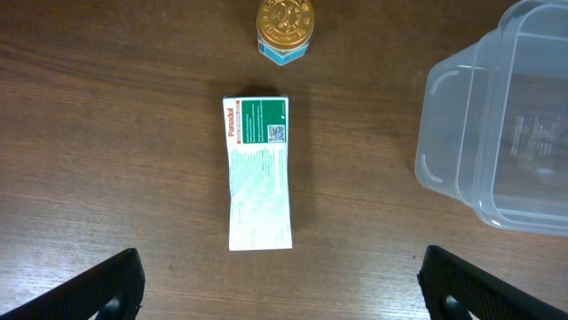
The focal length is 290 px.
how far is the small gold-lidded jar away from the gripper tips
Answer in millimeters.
166 mm
